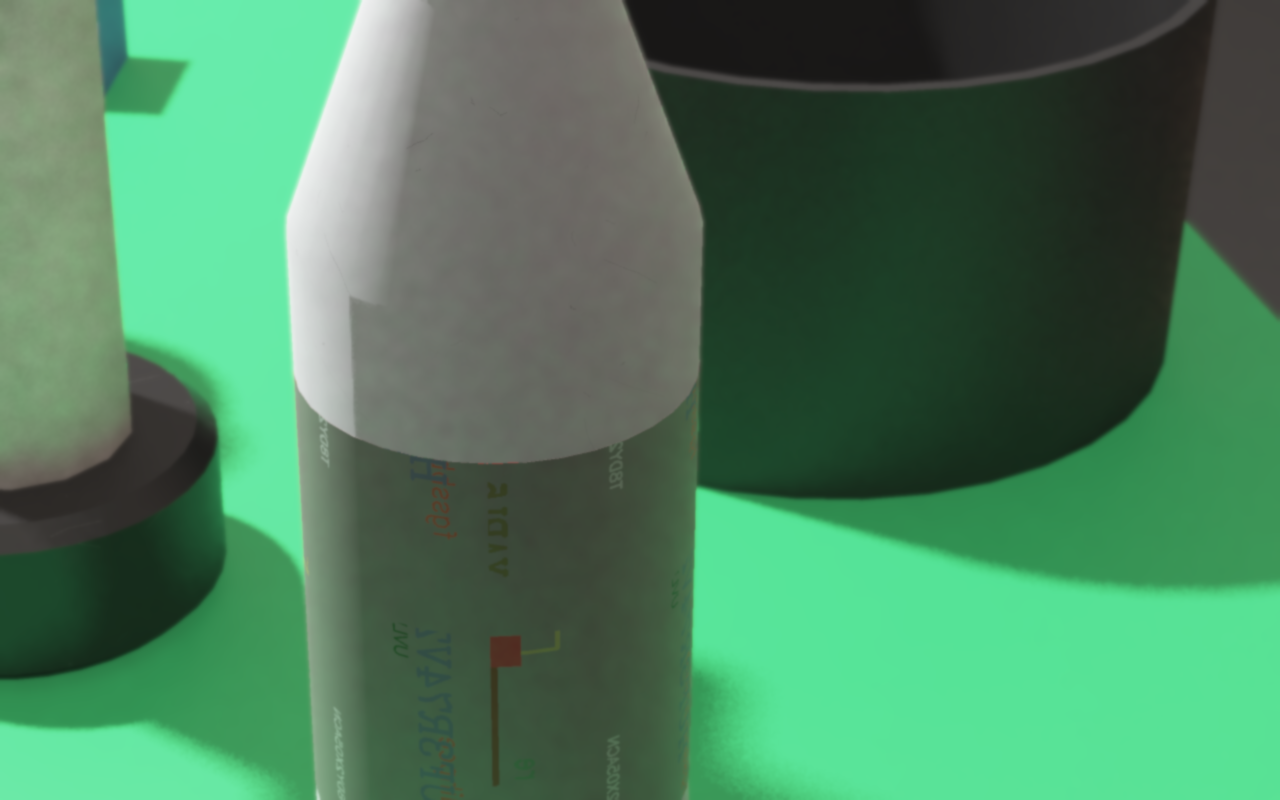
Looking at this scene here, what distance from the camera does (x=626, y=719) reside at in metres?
0.442

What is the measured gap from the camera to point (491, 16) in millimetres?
392

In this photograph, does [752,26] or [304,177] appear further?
[752,26]

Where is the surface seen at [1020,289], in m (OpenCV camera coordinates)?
(0.078, -0.023, 0.604)

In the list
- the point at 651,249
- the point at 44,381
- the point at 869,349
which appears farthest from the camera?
the point at 869,349

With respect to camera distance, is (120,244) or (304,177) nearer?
(304,177)

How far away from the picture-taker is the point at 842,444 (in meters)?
0.613

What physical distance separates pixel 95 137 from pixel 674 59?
232 millimetres

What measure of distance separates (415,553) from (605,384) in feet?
0.124

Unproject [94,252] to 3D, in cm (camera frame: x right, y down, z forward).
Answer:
(-10.1, -2.7, 54.4)

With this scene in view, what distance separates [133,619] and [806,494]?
146mm

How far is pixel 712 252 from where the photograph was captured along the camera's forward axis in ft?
1.950

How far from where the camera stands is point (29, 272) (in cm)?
53.4

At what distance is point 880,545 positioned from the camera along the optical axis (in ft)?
1.987

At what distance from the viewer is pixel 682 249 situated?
41.4 centimetres

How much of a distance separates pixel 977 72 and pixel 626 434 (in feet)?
1.115

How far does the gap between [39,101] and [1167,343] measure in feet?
0.925

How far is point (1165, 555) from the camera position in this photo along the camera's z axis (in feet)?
1.980

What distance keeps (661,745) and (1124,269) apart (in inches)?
8.38

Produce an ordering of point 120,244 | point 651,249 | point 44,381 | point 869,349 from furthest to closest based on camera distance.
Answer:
point 120,244
point 869,349
point 44,381
point 651,249

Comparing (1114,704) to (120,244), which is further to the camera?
(120,244)

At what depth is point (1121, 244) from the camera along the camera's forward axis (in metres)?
0.617

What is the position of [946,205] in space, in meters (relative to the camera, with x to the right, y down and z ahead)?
(0.061, -0.039, 0.586)
